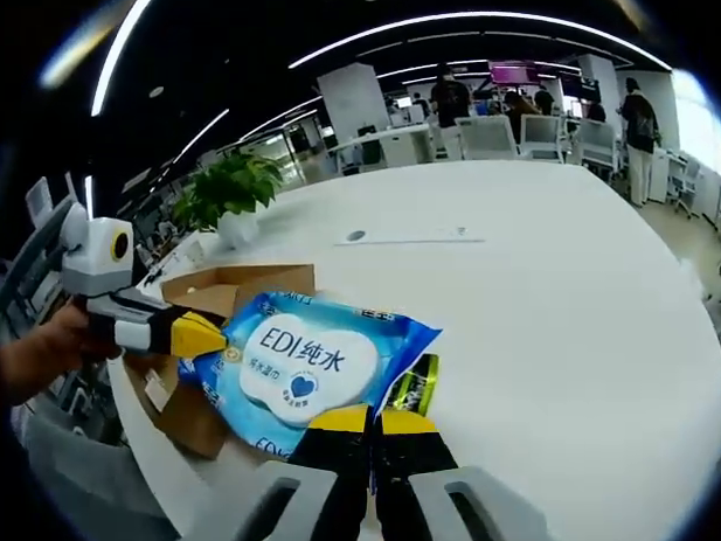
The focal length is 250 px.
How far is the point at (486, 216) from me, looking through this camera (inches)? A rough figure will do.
Close to 17 in.

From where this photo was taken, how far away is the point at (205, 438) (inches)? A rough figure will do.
Its depth is about 7 in.

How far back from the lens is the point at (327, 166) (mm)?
Maybe 4842 mm.

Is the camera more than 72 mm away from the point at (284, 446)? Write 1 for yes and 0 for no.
1

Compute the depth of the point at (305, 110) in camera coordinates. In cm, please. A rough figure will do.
About 504 cm.

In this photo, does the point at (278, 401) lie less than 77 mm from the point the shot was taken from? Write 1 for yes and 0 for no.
0

